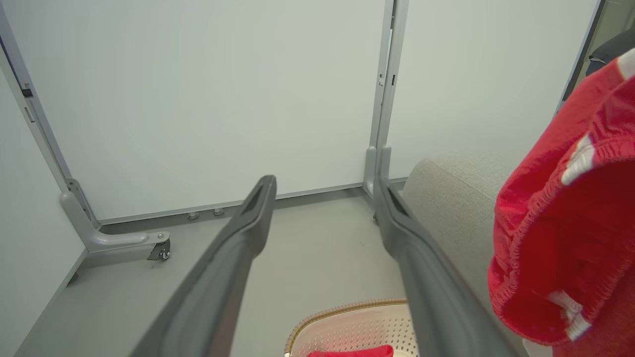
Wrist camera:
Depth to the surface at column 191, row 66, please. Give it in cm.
64.4
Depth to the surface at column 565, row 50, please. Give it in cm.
97.4
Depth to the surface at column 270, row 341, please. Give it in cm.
53.5
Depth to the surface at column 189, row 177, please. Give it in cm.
77.6
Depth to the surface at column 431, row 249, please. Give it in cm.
6.8
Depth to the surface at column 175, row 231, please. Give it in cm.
83.1
